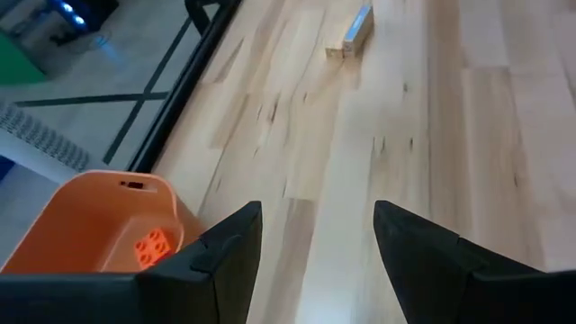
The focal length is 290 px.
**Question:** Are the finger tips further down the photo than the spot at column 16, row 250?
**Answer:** no

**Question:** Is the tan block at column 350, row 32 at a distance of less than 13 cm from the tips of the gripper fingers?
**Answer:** no

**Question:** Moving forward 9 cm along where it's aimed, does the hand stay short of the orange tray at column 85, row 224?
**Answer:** yes

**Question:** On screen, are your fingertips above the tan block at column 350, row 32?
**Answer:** no

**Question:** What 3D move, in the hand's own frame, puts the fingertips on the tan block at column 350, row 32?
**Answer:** 0.066 m right, 0.087 m up, 0.313 m forward

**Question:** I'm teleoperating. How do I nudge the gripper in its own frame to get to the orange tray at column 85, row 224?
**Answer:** 0.224 m left, 0.106 m down, 0.164 m forward

